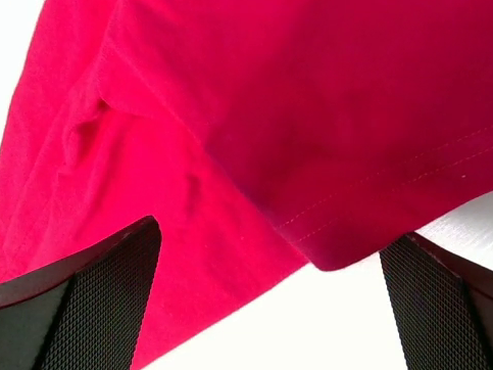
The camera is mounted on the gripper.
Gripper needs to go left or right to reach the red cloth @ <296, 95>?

Right

